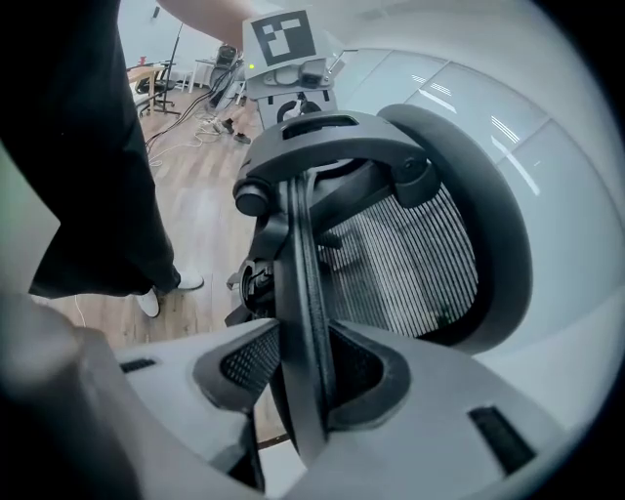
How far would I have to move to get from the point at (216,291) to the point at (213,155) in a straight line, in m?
1.602
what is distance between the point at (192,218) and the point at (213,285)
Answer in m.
0.592
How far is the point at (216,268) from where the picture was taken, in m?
0.968
